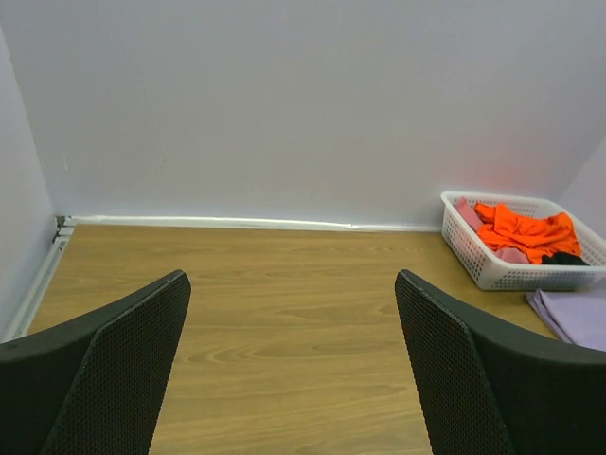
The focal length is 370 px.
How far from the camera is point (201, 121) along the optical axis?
0.678 metres

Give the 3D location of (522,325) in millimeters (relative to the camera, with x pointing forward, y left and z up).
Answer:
(709, -418, -180)

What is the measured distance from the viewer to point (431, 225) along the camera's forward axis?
3.039 ft

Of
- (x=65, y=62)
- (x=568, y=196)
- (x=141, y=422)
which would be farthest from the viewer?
(x=568, y=196)

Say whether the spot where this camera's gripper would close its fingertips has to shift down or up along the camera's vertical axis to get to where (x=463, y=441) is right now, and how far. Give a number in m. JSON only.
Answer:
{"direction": "down", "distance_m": 0.031}

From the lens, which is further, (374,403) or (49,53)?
(49,53)

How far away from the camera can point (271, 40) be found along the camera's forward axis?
615 millimetres

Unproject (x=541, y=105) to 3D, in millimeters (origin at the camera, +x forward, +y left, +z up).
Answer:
(787, -506, 271)

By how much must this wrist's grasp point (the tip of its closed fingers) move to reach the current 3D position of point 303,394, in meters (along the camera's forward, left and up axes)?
(0.367, -0.004, -0.209)

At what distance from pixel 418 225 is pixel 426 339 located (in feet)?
2.787

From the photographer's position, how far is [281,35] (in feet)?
2.013

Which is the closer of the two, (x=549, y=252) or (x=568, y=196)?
(x=549, y=252)

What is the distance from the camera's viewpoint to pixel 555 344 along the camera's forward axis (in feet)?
0.250

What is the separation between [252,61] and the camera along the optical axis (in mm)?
630

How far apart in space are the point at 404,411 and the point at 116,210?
65.2cm

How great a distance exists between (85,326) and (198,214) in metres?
0.735

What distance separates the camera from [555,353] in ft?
0.222

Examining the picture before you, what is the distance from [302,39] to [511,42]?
400 mm

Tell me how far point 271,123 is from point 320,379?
460mm

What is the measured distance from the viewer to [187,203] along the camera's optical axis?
30.60 inches

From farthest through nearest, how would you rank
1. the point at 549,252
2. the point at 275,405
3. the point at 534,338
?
the point at 549,252 > the point at 275,405 > the point at 534,338

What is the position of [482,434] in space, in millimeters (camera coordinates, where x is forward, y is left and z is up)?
(78, -38, -43)

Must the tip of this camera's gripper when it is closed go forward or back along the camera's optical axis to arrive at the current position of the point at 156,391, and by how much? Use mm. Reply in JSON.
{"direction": "back", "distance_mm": 31}

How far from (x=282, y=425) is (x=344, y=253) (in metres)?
0.387

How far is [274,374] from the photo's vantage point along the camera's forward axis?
53.3cm

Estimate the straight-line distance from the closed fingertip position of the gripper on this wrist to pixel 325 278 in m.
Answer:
0.572

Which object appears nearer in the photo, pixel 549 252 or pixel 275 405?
pixel 275 405
